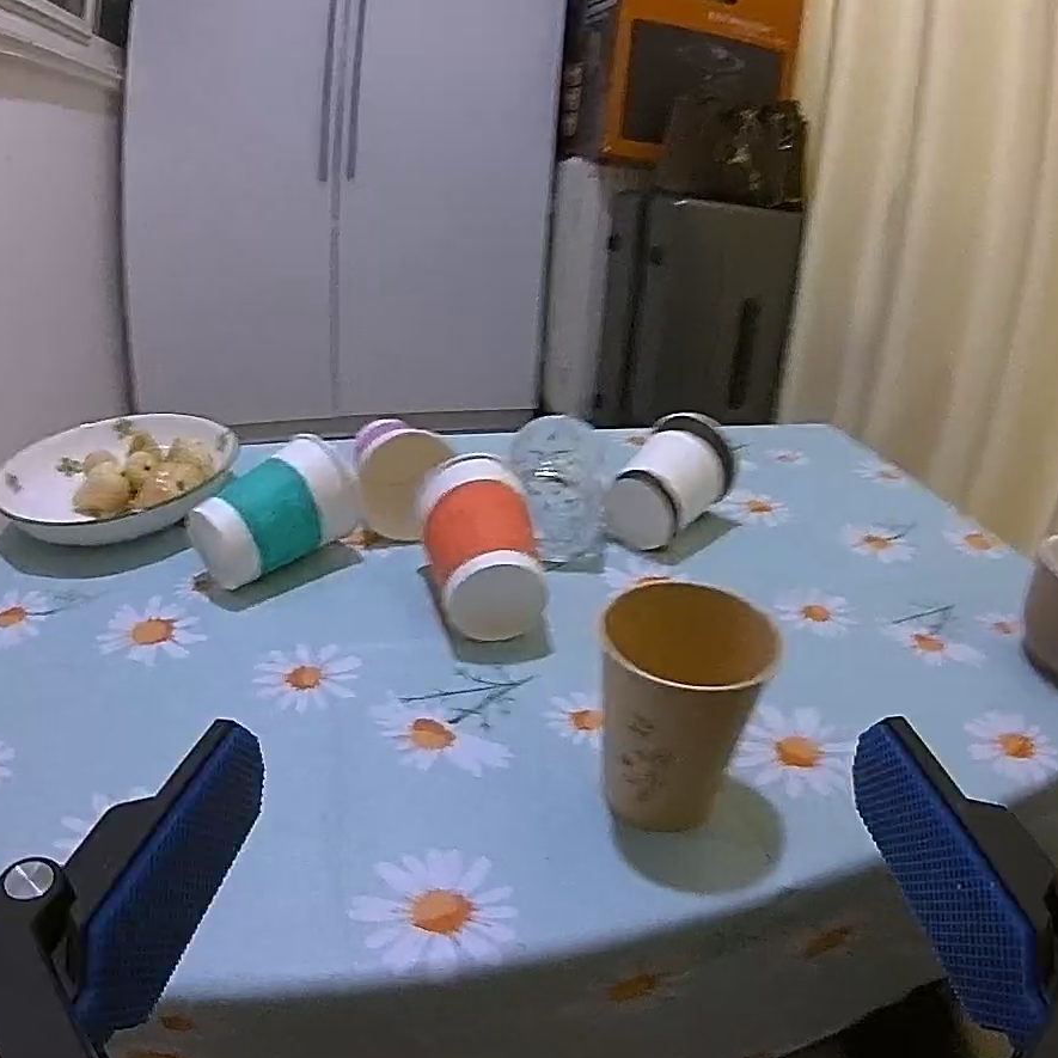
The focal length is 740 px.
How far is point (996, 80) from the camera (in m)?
0.919
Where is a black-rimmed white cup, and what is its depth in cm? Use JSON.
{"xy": [667, 477], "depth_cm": 48.7}
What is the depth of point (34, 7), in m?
0.721
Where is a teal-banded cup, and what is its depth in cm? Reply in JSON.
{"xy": [270, 523], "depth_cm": 40.7}
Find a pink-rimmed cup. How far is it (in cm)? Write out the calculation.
Pixel: (397, 472)
Opposite edges: (369, 530), (412, 427)
Apparent span = √((412 − 369)² + (530 − 427)²) = 112 px
True span ≈ 7.3 cm
Depth = focal length × true span ÷ apparent span = 740 × 7.3 ÷ 112 = 48.2 cm
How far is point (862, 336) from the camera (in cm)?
130.0
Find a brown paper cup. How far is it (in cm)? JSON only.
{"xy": [684, 701], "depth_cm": 24.4}
